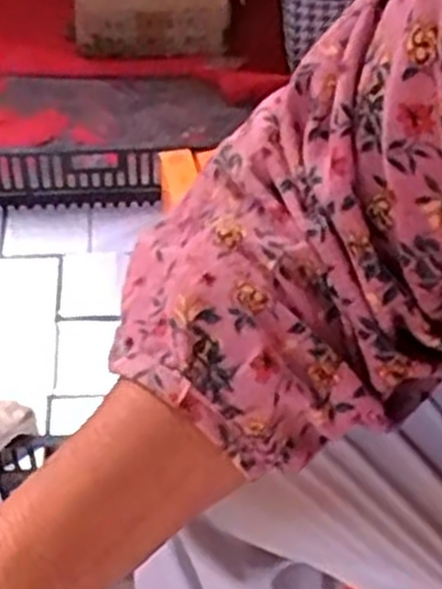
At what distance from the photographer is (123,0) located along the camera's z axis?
128.2cm

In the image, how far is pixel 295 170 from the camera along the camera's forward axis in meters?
0.337

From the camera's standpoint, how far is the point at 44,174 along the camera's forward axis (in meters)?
0.966

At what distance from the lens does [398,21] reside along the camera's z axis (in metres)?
0.291

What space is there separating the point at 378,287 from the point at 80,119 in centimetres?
100.1

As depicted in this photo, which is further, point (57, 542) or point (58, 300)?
point (58, 300)

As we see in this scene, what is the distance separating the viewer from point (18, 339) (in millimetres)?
866

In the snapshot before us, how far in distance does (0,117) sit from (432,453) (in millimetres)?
930

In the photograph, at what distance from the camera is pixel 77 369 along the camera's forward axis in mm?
843

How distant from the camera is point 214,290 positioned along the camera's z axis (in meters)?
0.315

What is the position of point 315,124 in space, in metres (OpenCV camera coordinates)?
(0.036, -0.065, 0.335)

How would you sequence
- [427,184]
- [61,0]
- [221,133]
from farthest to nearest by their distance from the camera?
1. [61,0]
2. [221,133]
3. [427,184]

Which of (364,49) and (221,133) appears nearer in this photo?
(364,49)

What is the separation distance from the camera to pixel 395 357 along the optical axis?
32.8cm

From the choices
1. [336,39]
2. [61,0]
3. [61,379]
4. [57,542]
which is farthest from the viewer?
[61,0]

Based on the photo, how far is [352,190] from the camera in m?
0.311

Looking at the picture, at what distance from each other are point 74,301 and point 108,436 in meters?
0.621

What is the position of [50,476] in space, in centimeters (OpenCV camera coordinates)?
(-5.6, 5.9, 28.4)

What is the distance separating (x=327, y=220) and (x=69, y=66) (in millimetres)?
1106

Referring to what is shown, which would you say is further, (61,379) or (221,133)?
(221,133)

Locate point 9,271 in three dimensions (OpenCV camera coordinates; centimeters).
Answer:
(-22.6, -2.4, 92.8)

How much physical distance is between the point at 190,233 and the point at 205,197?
1.9 cm

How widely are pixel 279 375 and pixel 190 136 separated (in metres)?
0.960
